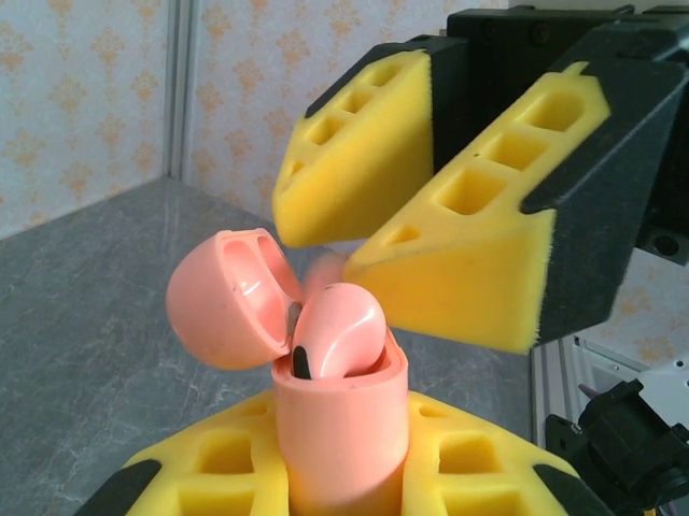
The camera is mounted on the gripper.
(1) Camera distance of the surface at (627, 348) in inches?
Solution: 26.7
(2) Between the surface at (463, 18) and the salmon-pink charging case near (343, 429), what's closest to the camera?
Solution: salmon-pink charging case near (343, 429)
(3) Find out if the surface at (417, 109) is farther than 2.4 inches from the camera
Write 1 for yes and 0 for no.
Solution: 1
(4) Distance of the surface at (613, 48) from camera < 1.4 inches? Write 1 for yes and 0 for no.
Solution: 0
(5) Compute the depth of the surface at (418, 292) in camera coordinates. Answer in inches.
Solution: 3.2
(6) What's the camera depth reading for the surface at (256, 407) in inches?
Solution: 3.1
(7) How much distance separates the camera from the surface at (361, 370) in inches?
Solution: 2.6
